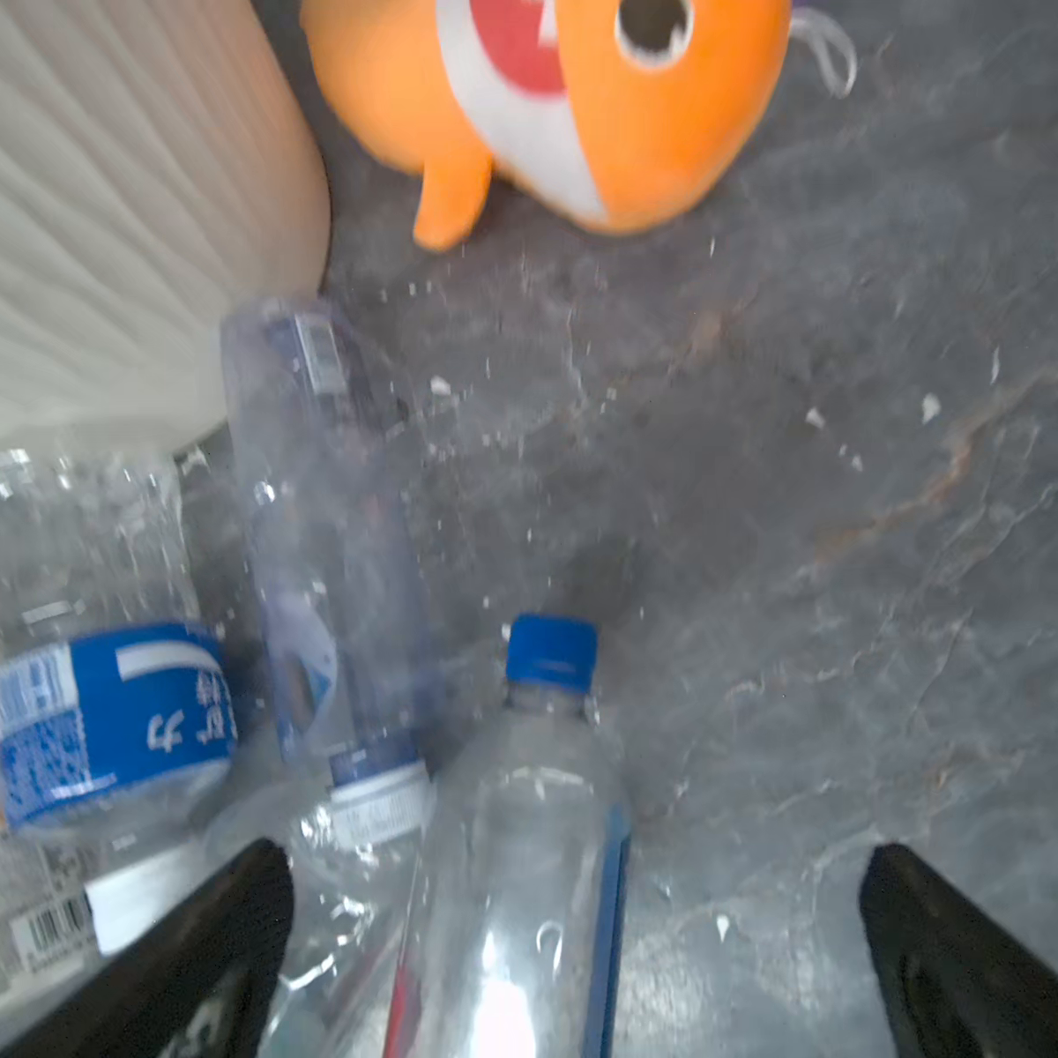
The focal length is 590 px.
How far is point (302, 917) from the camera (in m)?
0.222
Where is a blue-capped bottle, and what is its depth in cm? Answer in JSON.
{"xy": [108, 692], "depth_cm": 18.2}
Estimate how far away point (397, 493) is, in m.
0.233
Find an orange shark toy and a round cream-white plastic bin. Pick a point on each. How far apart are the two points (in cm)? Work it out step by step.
Orange shark toy: at (608, 100), depth ≈ 19.1 cm
Round cream-white plastic bin: at (49, 182), depth ≈ 15.4 cm
Offset across the image ≈ 15.3 cm
Depth offset = 19.1 - 15.4 = 3.7 cm
Distance = √(offset across the image² + depth offset²) = √(15.3² + 3.7²) = 15.7 cm
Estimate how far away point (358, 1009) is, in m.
0.216
